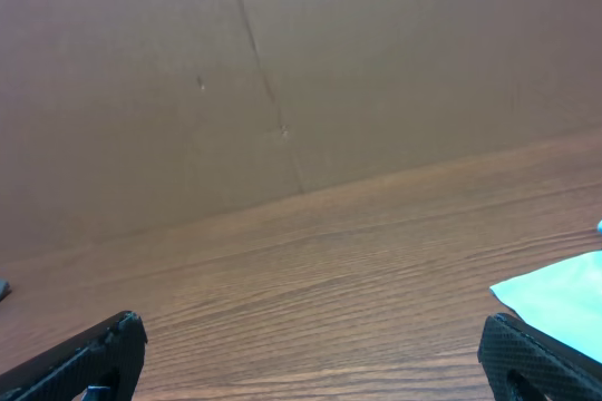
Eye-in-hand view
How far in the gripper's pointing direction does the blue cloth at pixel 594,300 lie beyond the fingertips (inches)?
approx. 6.3 inches
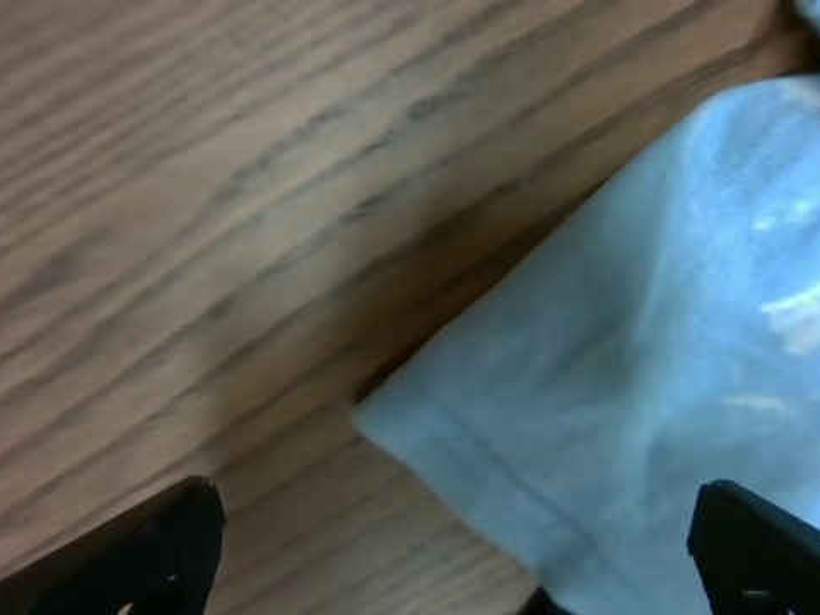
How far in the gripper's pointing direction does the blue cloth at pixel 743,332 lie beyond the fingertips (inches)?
approx. 1.4 inches
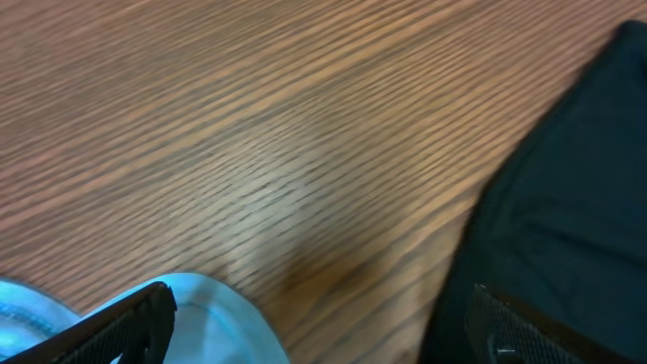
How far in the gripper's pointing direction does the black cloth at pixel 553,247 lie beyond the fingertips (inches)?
approx. 2.3 inches
